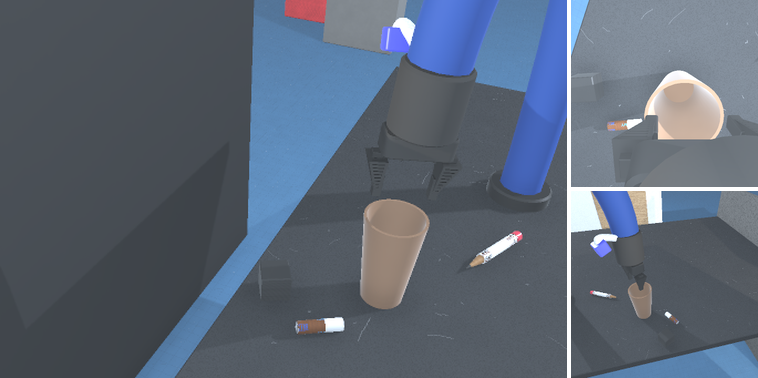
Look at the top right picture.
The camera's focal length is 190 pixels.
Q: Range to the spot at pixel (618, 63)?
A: approximately 266mm
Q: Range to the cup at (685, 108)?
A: approximately 252mm
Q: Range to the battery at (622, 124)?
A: approximately 276mm
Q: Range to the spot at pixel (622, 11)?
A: approximately 248mm
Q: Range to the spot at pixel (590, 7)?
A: approximately 248mm
